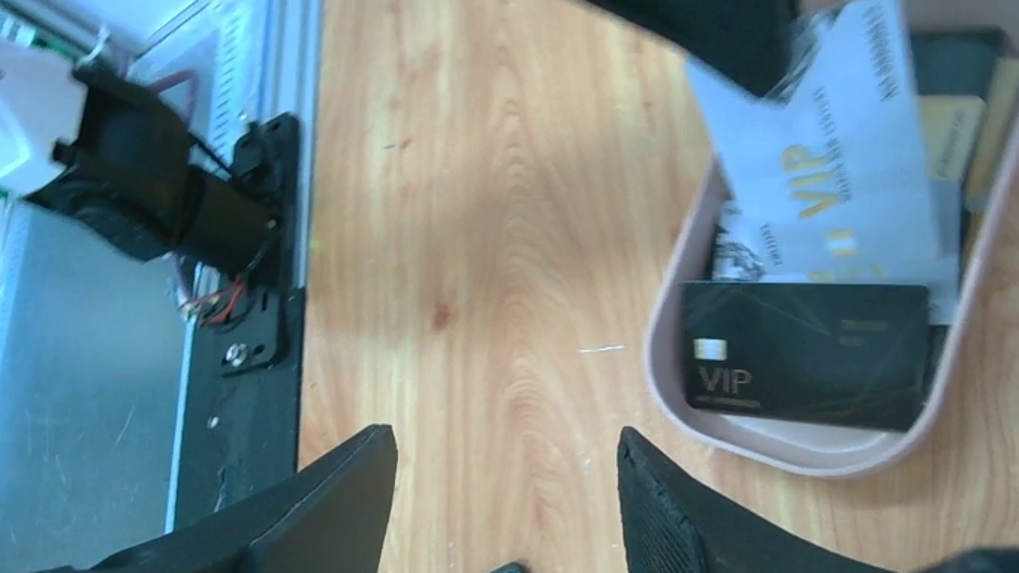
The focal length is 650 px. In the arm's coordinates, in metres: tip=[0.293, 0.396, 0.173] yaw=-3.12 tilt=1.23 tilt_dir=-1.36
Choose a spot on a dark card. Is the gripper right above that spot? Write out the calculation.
Dark card: at (802, 352)
Going straight down, the gripper lands at: (682, 498)
Gap right in the image: about 0.058 m
Gap up in the image: about 0.049 m
Image right, in the arm's axes = (cos(yaw), sin(yaw)) = (cos(-3.12), sin(-3.12)) = (-1.000, -0.022)
Image up, in the arm's axes = (-sin(yaw), cos(yaw)) = (0.022, -1.000)
Move = gap right * image right + gap up * image up = 0.058 * (-1.000, -0.022) + 0.049 * (0.022, -1.000) = (-0.057, -0.050) m
Goal = tip + move = (0.293, 0.396) + (-0.057, -0.050) = (0.236, 0.346) m
Length of the move = sqrt((-0.057)^2 + (-0.050)^2) = 0.076 m
Lined up (within 0.02 m)? 0.076 >= 0.02, so no
